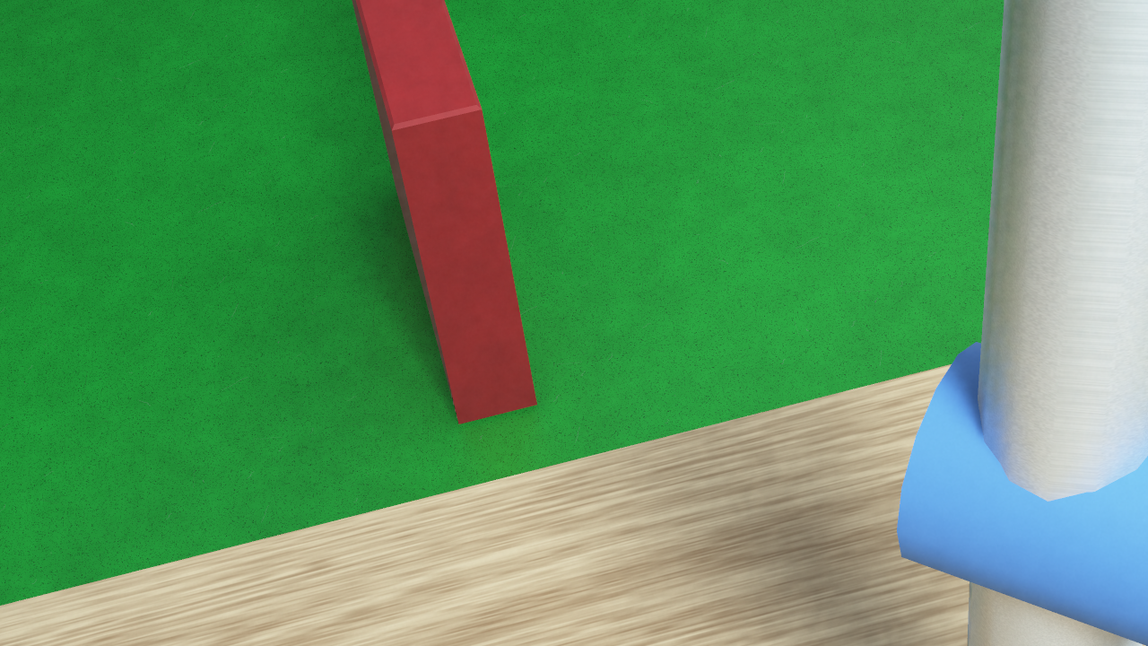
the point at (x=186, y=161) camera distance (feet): 8.3
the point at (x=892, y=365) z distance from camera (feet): 6.8
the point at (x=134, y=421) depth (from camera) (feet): 7.1
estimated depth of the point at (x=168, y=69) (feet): 8.9
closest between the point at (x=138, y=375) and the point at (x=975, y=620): point at (x=975, y=620)
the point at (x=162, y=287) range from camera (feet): 7.7
